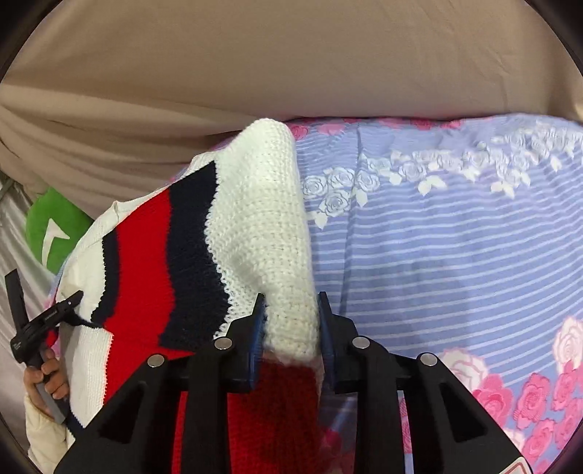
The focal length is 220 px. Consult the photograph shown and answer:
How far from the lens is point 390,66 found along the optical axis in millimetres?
146

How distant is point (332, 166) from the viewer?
0.180 meters

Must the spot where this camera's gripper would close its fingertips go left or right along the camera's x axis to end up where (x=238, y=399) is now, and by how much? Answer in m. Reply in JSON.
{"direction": "left", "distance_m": 0.029}

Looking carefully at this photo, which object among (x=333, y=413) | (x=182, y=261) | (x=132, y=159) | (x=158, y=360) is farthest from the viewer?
(x=132, y=159)

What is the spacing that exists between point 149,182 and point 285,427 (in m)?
0.479

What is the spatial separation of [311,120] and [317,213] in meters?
0.144

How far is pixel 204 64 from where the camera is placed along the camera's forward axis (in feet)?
0.520

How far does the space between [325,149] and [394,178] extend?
8.0 centimetres

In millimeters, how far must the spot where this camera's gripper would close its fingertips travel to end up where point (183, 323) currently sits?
74

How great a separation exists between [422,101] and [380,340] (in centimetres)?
22.8

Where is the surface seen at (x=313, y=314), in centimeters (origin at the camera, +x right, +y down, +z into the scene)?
(1.0, 3.3, 10.3)

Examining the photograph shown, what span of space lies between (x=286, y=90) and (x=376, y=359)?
237 mm

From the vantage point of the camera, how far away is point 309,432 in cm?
8.2

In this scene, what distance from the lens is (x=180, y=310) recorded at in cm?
13.6

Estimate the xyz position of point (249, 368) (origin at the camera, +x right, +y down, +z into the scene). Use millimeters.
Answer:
(-14, 41, 66)

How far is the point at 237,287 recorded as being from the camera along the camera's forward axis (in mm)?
126

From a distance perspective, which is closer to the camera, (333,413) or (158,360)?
(158,360)

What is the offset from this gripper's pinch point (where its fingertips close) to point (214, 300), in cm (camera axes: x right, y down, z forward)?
(-4.9, -0.3, 0.1)

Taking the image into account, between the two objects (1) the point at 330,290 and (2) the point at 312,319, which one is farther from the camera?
(1) the point at 330,290

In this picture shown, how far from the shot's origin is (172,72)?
162 millimetres

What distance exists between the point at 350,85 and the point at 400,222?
0.153 metres

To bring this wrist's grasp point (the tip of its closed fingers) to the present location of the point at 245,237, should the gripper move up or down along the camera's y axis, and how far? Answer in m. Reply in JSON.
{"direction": "up", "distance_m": 0.041}

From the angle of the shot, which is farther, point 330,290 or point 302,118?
point 302,118

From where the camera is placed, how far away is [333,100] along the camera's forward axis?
0.648 ft

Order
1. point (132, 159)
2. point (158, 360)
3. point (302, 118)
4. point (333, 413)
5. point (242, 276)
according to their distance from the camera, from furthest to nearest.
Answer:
point (132, 159), point (302, 118), point (242, 276), point (333, 413), point (158, 360)

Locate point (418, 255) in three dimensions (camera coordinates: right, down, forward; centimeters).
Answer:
(7.1, 0.6, 11.3)

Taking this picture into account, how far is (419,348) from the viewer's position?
0.296 feet
